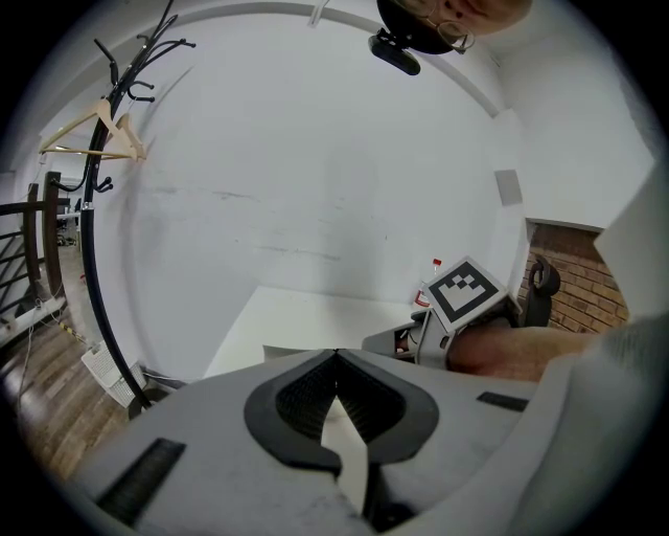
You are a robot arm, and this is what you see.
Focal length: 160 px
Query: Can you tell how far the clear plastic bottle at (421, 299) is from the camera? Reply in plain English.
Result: Estimated at 57.8 centimetres.
